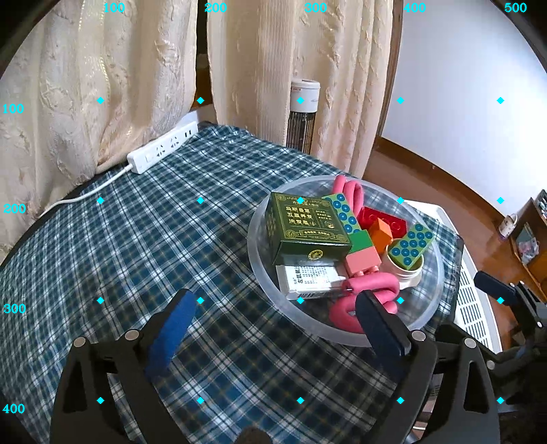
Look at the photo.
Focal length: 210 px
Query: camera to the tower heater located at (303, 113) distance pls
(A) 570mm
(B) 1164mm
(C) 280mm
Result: A
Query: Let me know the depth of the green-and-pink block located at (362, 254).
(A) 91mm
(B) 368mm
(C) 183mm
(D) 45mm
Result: C
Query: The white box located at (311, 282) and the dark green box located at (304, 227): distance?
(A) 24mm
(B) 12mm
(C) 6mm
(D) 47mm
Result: D
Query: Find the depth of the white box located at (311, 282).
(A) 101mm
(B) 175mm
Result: B
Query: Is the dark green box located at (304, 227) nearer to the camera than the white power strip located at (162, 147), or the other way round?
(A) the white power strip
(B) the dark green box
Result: B
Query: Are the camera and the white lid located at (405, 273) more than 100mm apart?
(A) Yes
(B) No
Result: A
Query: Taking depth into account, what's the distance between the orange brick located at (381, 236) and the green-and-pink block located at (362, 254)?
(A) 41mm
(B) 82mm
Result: A
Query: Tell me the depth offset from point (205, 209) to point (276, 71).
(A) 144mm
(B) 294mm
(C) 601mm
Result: A
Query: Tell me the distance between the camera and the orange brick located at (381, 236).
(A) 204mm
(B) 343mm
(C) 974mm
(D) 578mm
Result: A
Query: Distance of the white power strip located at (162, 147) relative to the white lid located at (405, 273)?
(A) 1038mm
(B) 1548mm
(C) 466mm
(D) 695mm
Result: C
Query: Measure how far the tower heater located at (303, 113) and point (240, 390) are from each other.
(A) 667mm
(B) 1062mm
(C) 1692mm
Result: A
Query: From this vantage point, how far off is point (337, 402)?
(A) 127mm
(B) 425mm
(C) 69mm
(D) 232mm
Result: A
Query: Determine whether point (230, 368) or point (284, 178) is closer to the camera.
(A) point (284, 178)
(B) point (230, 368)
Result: B
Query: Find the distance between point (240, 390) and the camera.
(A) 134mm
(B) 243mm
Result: A
